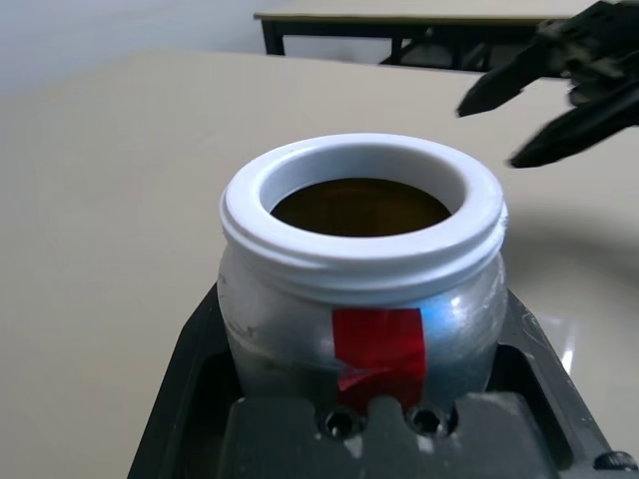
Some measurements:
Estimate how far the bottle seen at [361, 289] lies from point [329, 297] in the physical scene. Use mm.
roughly 6 mm
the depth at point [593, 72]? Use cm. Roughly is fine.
roughly 26 cm
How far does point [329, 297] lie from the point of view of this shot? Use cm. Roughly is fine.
roughly 7 cm
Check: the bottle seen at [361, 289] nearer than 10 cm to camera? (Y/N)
Y
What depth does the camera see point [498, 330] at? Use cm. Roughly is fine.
roughly 8 cm
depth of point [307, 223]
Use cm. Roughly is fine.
roughly 10 cm
